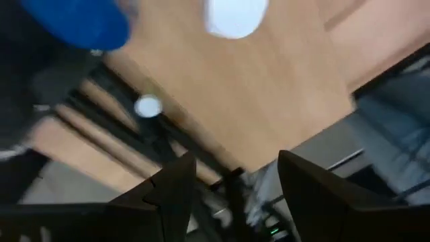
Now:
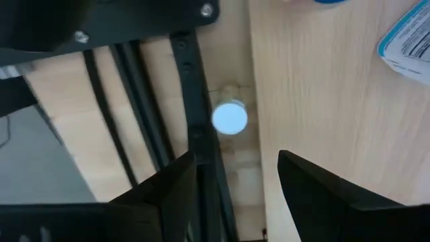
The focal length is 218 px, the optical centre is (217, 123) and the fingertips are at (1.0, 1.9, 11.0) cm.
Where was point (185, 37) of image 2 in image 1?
[96, 74]
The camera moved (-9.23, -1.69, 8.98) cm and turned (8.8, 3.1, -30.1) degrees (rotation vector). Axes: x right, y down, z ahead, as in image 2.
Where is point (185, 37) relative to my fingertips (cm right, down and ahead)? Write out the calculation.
In image 1: (96, 74)
Lens distortion: small
With the camera's turn undone = (96, 74) rotated by (-8.8, -3.1, 30.1) degrees = (119, 50)
Disparity in x = 119 - 185 = -66 px
Pixels from centre = 119 - 217 = -98 px
Depth = (focal length × move right - pixels from centre × move ahead) / disparity = (218 × (-9.23) - (-98) × 8.98) / (-66) = (-2012.14 - (-880.04)) / (-66) = -1132.1 / (-66) = 17.2 cm
Right of the camera = (x - centre x) × depth / focal length = (185 - 217) × 17.2 / 218 = -2.5 cm
Down from the camera = (y - centre y) × depth / focal length = (37 - 123) × 17.2 / 218 = -6.8 cm
From the fingertips = (right, down, depth) - fingertips = (-2.5, -6.8, 17.2) - (1.0, 1.9, 11.0) = (-3.5, -8.7, 6.2) cm
Between the fingers? no
